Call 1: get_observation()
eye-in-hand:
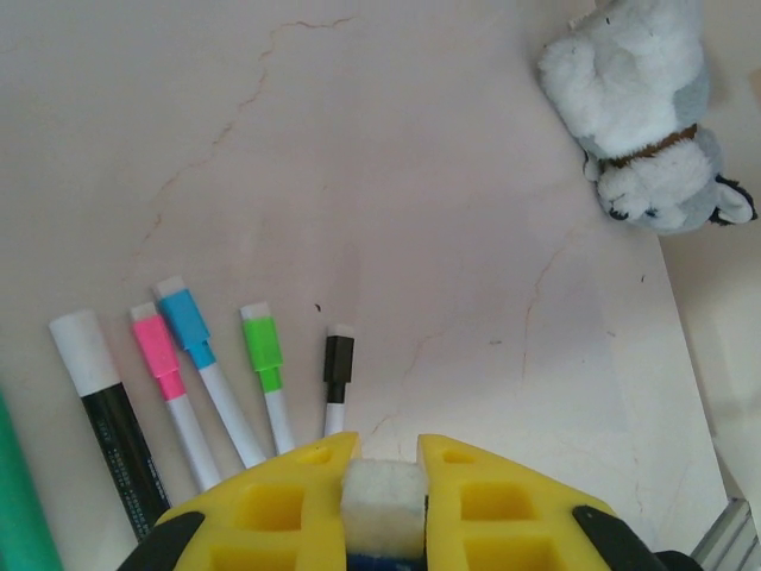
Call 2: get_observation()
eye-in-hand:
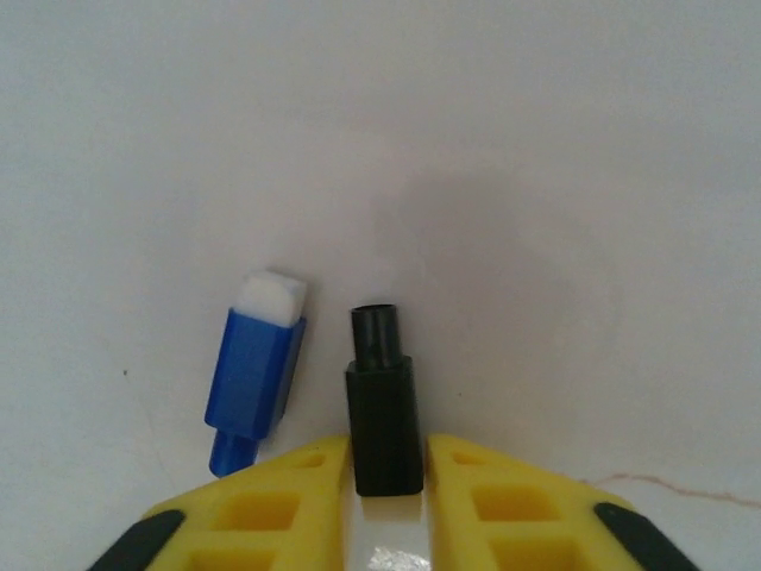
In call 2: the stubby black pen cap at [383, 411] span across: 13 mm.
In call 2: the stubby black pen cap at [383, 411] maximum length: 36 mm.
